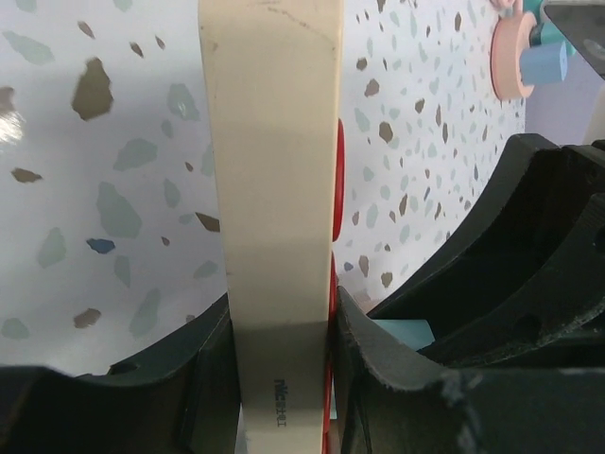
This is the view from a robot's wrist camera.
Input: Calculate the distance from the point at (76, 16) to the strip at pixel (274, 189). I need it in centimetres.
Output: 11.9
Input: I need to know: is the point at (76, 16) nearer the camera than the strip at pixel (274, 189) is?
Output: No
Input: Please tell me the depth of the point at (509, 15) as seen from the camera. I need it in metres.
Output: 0.468
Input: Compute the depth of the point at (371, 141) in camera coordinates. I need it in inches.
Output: 11.4
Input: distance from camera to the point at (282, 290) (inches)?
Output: 4.1
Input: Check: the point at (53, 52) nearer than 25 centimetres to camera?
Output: Yes
